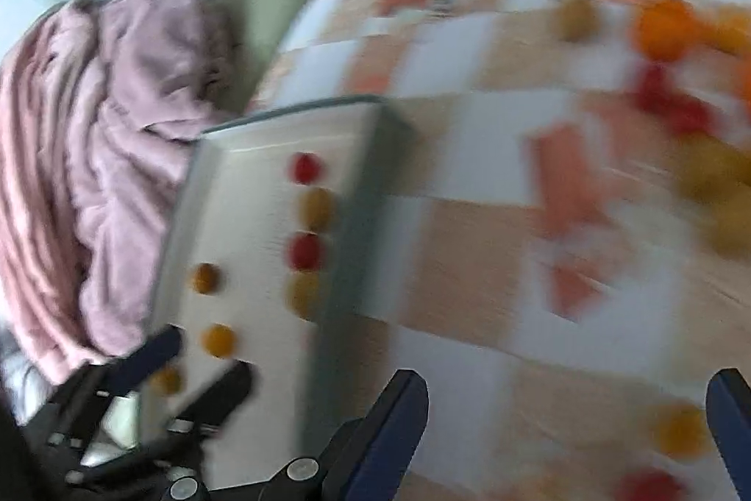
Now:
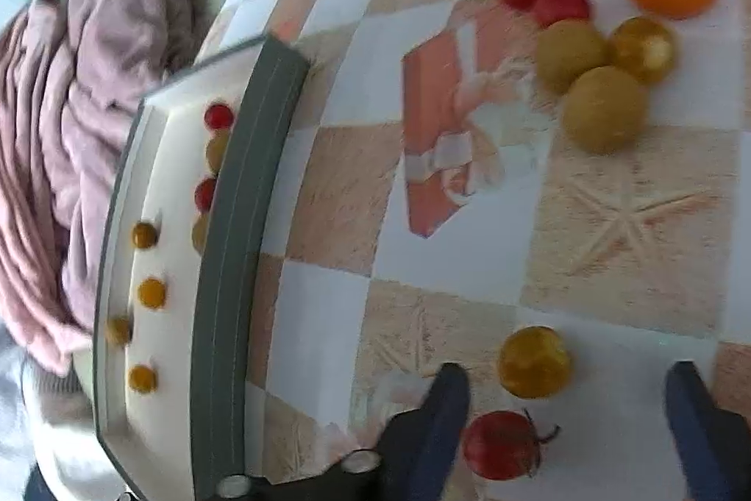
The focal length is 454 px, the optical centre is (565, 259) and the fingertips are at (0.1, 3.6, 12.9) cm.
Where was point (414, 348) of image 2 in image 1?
[561, 420]
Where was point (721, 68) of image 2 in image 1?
out of view
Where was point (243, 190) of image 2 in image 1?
[354, 255]
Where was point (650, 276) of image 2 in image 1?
out of view
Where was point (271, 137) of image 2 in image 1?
[373, 200]
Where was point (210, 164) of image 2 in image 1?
[304, 220]
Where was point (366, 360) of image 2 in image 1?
[510, 432]
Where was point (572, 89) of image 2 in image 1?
[717, 203]
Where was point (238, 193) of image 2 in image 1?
[350, 258]
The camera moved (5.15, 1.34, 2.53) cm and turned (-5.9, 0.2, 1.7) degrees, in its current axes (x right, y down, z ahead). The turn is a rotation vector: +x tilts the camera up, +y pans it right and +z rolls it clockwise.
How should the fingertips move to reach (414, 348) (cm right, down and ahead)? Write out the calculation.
In image 1: (561, 420)
Lens distortion: small
With the camera's turn undone = (561, 420) rotated by (5.9, -0.2, -1.7) degrees = (564, 369)
Disparity in x = 564 - 414 = 150 px
Pixels from centre = 564 - 565 = -1 px
Depth = (focal length * move right - pixels from centre * move ahead) / disparity = (454 * 5.15 - (-1) * 2.53) / 150 = (2338.1 - (-2.53)) / 150 = 2340.63 / 150 = 15.6 cm
Right of the camera ≈ -5.5 cm
Down from the camera ≈ 3.2 cm
Offset = (right, down, depth) - fingertips = (-5.5, 3.2, 15.6) - (0.1, 3.6, 12.9) = (-5.6, -0.4, 2.7) cm
If I closed now, would that point be between the fingertips? no
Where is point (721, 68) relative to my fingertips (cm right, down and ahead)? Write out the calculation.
In image 1: out of view, so can't triangulate
Depth ≈ 13.8 cm
Right of the camera ≈ 5.3 cm
Down from the camera ≈ -6.5 cm
Offset = (right, down, depth) - fingertips = (5.3, -6.5, 13.8) - (0.1, 3.6, 12.9) = (5.2, -10.1, 0.9) cm
If I closed now, would that point be between the fingertips? no
